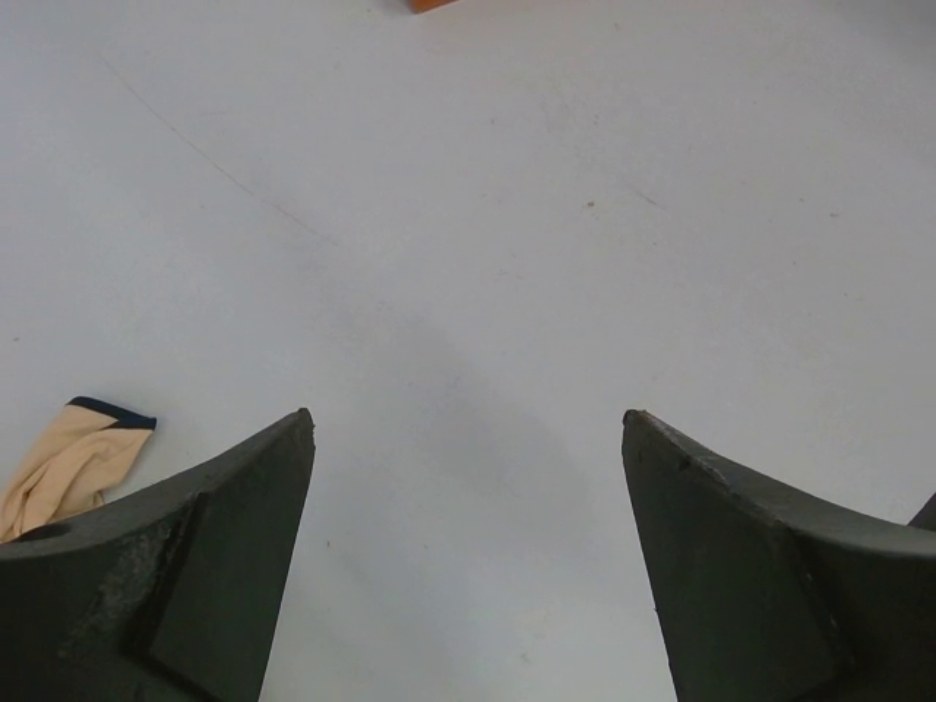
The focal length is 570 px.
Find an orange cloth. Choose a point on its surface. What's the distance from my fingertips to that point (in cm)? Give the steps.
Where the fingertips would meet: at (465, 423), depth ~ 14.9 cm
Orange cloth: at (85, 452), depth ~ 31.4 cm
Forward = object depth - fingertip depth = 31.4 - 14.9 = 16.5 cm
Right of the fingertips ~ -21.3 cm
Down from the fingertips ~ 3.6 cm
Total distance = sqrt(forward**2 + right**2 + down**2) = sqrt(16.5**2 + (-21.3)**2 + 3.6**2) = 27.2 cm
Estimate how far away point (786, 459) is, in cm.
31.3
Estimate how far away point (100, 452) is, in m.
0.318
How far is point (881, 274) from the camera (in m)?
0.330
